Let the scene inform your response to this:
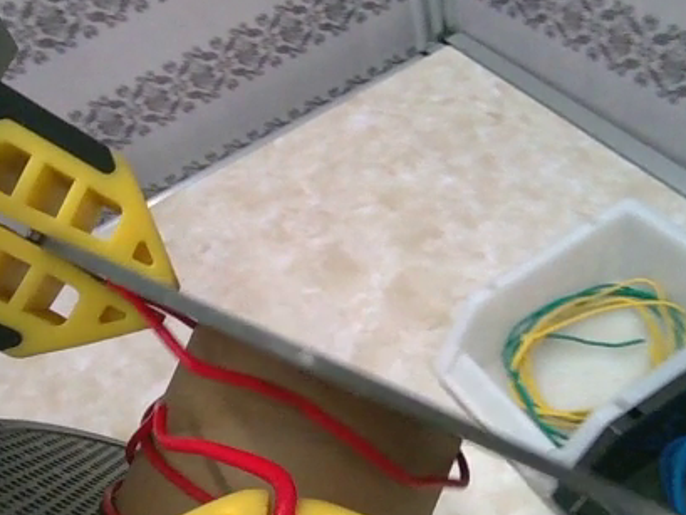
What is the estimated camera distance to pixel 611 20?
2.059 ft

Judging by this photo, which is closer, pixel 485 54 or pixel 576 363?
pixel 576 363

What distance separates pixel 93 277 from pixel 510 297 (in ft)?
1.222

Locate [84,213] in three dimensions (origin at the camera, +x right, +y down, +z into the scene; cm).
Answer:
(-6.1, -1.0, 15.2)

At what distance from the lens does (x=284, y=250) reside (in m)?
0.646

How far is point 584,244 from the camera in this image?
1.600 feet

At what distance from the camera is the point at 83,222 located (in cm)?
15.2

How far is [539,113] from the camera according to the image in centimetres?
69.5

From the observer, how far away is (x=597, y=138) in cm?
67.8

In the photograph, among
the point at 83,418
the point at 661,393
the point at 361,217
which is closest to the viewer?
the point at 661,393

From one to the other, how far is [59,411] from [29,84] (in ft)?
1.141

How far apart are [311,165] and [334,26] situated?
205mm

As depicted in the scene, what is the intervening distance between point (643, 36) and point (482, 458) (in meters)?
0.393

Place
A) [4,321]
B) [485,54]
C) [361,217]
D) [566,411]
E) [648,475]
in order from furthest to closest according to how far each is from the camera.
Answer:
[485,54], [361,217], [566,411], [648,475], [4,321]

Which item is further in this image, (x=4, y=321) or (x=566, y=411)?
(x=566, y=411)

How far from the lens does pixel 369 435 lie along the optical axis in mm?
169

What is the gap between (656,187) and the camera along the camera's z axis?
599mm

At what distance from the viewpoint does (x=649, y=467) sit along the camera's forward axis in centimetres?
44.1

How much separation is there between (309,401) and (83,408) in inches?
18.79

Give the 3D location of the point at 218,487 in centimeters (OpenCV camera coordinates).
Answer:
(-3.1, 5.8, 16.2)

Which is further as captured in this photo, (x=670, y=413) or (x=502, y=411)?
(x=502, y=411)

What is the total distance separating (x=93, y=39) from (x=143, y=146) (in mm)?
143

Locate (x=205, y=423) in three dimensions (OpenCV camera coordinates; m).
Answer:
(-0.036, 0.044, 0.170)
